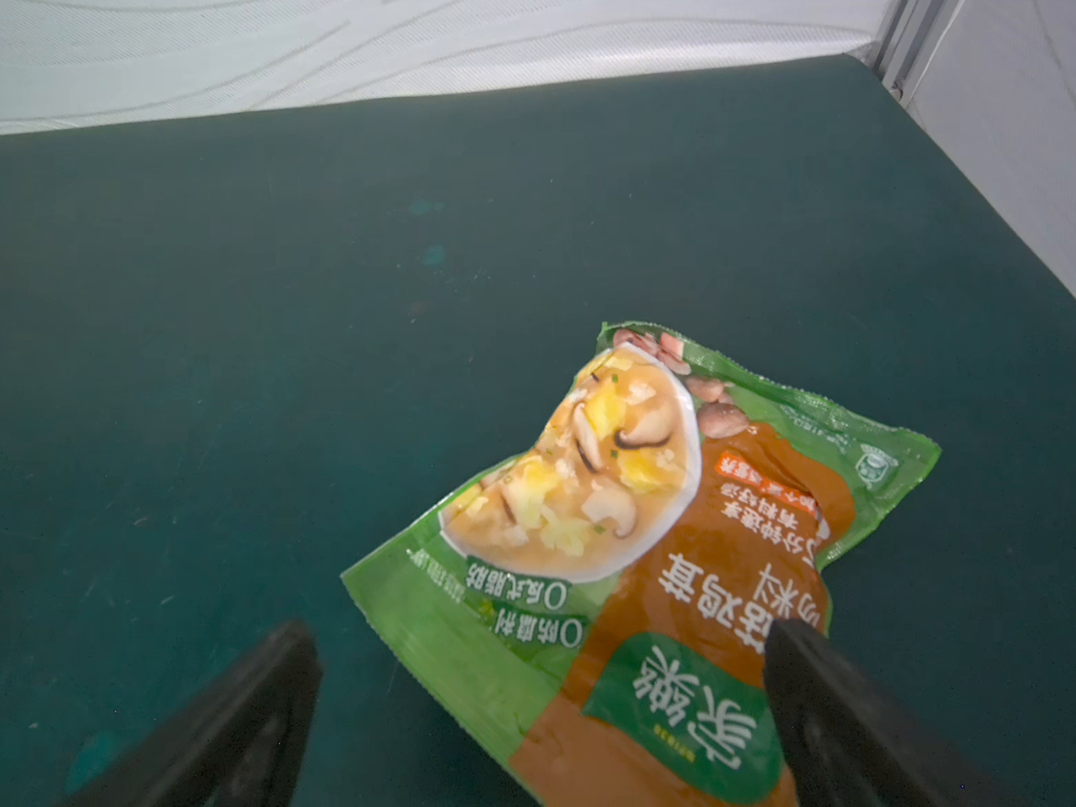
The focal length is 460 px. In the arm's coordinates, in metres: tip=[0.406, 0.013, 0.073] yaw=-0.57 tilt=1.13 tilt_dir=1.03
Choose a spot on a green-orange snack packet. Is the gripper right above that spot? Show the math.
Green-orange snack packet: at (580, 598)
Spot straight below the gripper: (547, 675)
Gap right in the image ≈ 0.009 m
Gap up in the image ≈ 0.019 m
Image right, in the arm's axes = (cos(yaw), sin(yaw)) = (cos(-0.57), sin(-0.57)) = (0.842, -0.540)
Image up, in the arm's axes = (-sin(yaw), cos(yaw)) = (0.540, 0.842)
Move = gap right · image right + gap up · image up = 0.009 · (0.842, -0.540) + 0.019 · (0.540, 0.842) = (0.018, 0.011) m
Goal = tip + move = (0.406, 0.013) + (0.018, 0.011) = (0.424, 0.024) m
Length of the move = √(0.018² + 0.011²) = 0.021 m
Lined up (within 0.02 m)? 0.021 ≥ 0.02, so no
